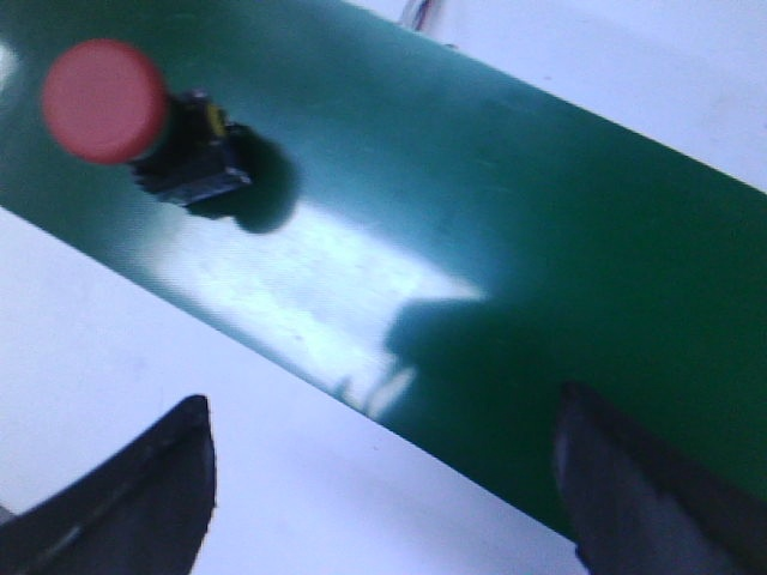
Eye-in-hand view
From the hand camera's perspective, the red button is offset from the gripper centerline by six centimetres up.
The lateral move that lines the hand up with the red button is seven centimetres left.
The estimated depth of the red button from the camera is fifteen centimetres.
